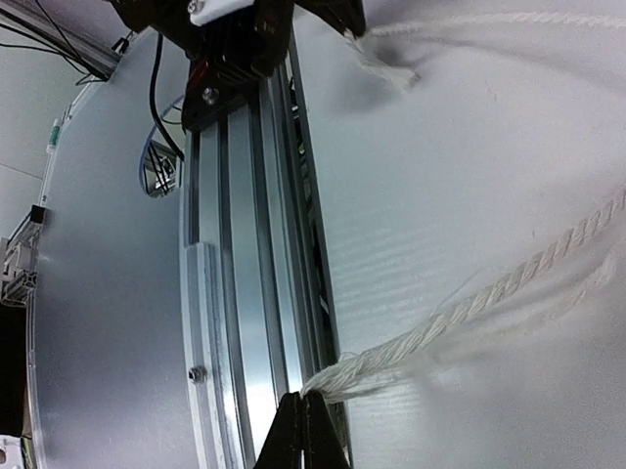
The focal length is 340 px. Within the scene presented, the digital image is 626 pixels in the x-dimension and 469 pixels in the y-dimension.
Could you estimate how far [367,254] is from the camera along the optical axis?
0.554 feet

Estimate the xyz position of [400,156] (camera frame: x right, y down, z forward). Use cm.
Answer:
(5.0, -4.2, 17.1)

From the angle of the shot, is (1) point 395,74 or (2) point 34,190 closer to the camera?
(1) point 395,74

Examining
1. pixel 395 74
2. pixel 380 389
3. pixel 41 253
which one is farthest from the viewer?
pixel 41 253

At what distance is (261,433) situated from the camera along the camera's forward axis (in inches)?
6.41

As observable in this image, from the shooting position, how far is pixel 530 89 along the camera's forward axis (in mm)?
138

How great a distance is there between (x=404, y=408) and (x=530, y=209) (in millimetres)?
110

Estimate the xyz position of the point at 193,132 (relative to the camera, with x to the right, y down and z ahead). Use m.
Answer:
(-0.090, -0.082, 0.251)

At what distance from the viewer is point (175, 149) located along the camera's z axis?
0.874 ft

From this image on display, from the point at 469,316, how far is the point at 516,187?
6.4 centimetres

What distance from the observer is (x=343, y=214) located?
7.12 inches

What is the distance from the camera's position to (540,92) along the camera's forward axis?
13.5 cm

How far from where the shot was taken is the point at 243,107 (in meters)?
0.23

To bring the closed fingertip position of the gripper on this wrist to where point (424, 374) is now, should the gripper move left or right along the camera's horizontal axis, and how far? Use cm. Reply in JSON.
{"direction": "right", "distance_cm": 5.5}

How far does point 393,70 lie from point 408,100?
0.03 meters

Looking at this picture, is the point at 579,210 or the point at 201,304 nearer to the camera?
the point at 579,210

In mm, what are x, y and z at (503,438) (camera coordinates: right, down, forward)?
(87, 90, 113)

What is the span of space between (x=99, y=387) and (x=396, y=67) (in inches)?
14.49

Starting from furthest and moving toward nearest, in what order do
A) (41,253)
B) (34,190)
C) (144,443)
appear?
(34,190) > (41,253) > (144,443)

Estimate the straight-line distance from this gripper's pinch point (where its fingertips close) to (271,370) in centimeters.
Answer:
8.1

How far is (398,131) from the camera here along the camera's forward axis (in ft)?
0.57

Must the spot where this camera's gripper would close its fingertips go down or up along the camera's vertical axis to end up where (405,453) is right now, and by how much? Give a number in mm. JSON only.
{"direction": "down", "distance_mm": 53}

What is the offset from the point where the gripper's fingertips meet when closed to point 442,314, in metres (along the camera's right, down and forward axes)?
(0.062, -0.017, 0.046)

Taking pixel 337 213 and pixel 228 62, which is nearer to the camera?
pixel 337 213

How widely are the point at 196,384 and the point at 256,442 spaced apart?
0.181ft

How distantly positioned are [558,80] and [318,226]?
15.9 centimetres

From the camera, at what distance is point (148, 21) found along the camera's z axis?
19.8cm
